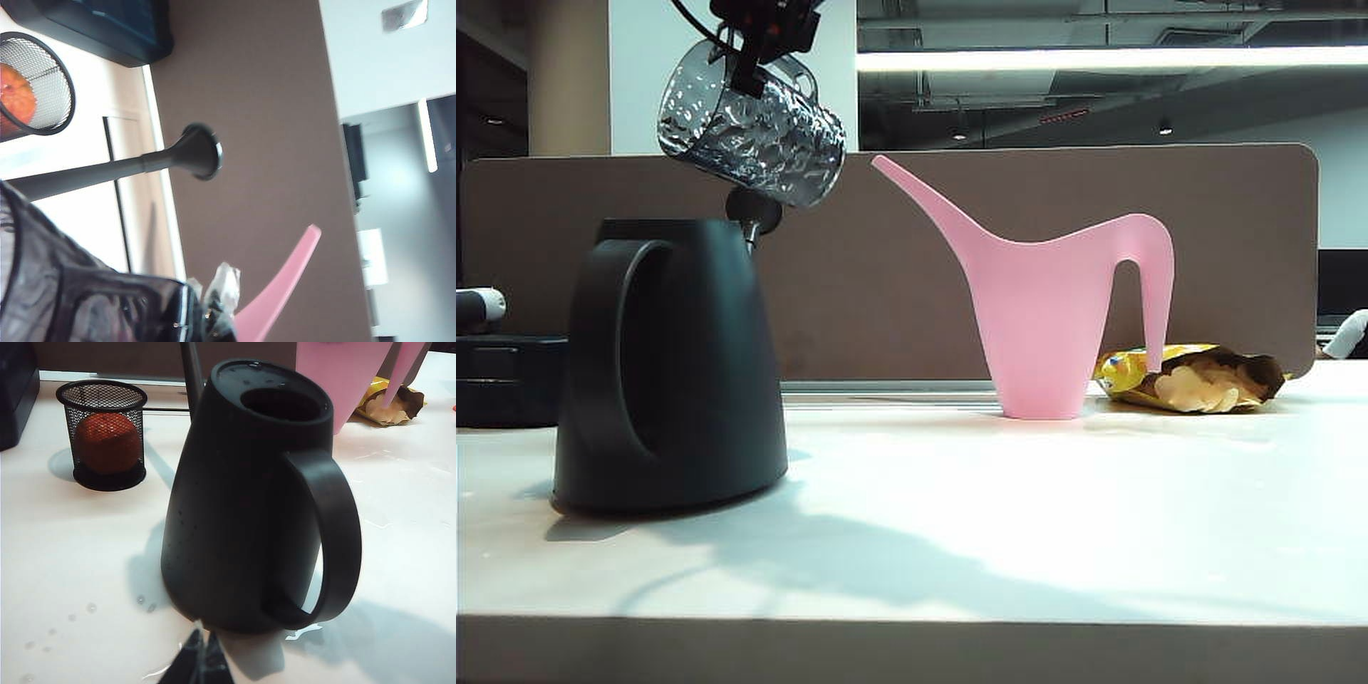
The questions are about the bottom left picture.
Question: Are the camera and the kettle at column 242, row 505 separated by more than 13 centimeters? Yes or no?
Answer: yes

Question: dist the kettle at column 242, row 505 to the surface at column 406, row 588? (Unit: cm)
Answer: 22 centimeters

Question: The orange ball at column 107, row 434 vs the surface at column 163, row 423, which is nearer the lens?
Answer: the orange ball at column 107, row 434

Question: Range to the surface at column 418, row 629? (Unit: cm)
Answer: 28 centimeters

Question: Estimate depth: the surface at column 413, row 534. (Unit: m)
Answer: 0.39 meters

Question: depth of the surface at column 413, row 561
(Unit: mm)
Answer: 349 millimeters

